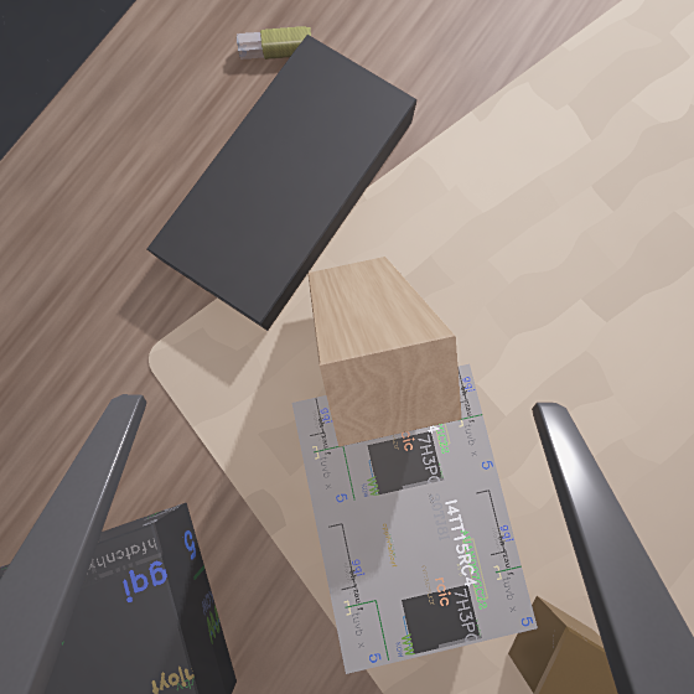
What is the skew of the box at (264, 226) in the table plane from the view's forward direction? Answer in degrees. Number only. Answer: 33
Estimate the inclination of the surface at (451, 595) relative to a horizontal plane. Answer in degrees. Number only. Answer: 0
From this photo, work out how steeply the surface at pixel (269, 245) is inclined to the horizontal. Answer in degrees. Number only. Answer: 0
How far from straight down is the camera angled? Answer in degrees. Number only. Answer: 7
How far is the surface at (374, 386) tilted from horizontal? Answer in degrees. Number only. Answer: 33
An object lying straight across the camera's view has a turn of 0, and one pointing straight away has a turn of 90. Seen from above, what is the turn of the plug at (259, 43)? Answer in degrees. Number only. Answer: 5
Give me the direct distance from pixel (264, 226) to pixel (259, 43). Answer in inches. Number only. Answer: 4.9
